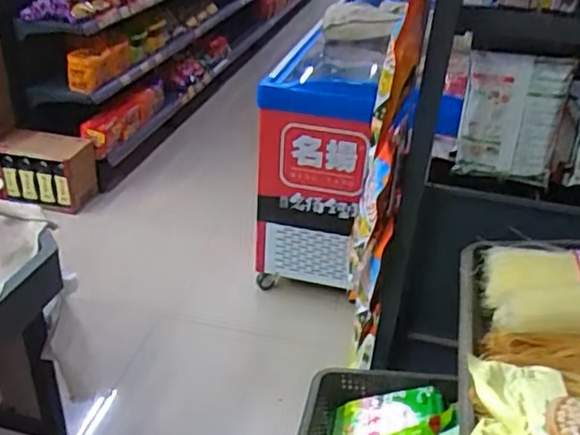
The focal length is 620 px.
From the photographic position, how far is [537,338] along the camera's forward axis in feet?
2.299

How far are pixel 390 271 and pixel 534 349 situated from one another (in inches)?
16.82

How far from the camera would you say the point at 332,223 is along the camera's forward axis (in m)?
2.125

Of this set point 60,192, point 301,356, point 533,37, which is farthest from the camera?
point 60,192

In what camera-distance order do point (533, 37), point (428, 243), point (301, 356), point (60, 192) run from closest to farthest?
point (533, 37), point (428, 243), point (301, 356), point (60, 192)

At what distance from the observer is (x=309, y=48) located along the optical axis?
272.9 cm

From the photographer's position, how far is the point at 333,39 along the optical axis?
2531 mm

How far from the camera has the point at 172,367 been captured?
7.050 feet

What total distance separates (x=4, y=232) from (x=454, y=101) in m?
1.173

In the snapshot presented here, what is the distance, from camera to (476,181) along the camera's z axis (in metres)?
1.012

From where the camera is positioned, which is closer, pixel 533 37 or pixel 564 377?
pixel 564 377

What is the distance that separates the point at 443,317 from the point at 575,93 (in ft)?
1.371

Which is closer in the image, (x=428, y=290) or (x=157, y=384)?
(x=428, y=290)

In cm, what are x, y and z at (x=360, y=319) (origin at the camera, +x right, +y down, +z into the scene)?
(11.6, 16.8, 100.9)

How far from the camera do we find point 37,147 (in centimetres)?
273.3

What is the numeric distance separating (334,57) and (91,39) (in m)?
1.041

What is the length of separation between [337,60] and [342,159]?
80.8cm

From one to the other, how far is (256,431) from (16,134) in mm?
1701

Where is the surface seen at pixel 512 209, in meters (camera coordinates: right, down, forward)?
(0.340, -0.012, 0.947)

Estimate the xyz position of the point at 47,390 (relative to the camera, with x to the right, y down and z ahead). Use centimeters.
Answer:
(-61.6, 44.1, 156.0)

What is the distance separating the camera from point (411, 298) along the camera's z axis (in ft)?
3.635

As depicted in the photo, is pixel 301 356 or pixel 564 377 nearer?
pixel 564 377

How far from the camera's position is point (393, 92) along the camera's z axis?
813mm
